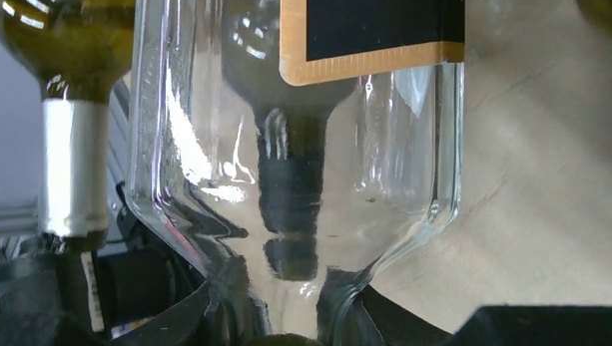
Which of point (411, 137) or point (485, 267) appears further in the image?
point (485, 267)

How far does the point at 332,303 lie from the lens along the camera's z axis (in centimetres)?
9.0

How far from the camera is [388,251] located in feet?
0.29

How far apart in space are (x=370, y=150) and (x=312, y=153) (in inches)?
0.42

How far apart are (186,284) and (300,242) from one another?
1.089 ft

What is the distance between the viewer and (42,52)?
0.18 m

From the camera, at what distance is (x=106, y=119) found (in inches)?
7.91

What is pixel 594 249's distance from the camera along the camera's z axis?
0.20 meters

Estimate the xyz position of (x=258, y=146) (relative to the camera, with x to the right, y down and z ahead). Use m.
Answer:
(-0.009, -0.005, 0.077)

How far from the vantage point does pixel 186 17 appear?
0.08 meters

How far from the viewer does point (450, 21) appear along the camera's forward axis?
7.8cm

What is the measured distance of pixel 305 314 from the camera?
8.8 centimetres

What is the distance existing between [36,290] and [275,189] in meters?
0.30

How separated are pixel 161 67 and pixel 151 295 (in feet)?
1.09

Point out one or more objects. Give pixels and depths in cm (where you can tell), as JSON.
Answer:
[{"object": "silver foil capsule", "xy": [75, 166], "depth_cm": 19.1}, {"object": "dark green bottle", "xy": [57, 9], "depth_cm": 17.4}, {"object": "clear wine bottle", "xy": [401, 155]}]

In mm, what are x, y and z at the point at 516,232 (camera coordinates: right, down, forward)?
(105, 30, 220)

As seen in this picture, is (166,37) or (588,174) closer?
(166,37)

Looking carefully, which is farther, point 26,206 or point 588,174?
point 26,206
